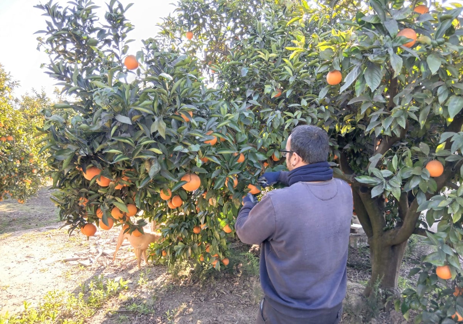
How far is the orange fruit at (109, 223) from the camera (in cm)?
171.6
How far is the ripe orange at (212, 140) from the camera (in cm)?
162.8
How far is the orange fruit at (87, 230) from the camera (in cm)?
193.8
